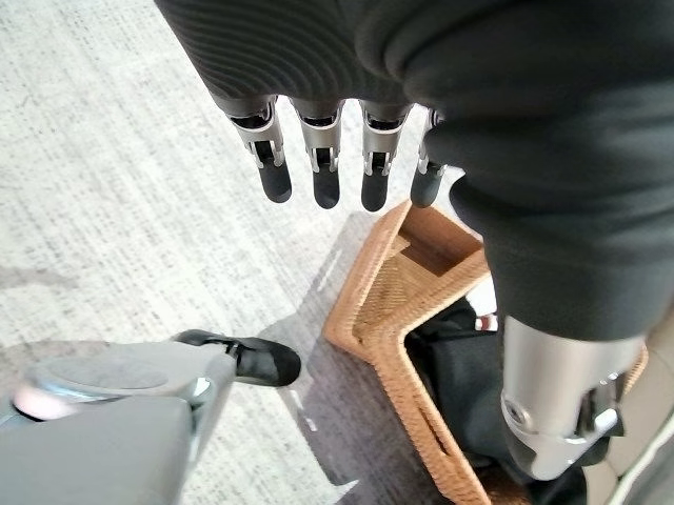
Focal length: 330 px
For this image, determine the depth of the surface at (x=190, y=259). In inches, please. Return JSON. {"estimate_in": 20.7}
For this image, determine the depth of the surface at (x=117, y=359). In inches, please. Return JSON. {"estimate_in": 11.2}
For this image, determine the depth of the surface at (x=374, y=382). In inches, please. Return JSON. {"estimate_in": 23.3}
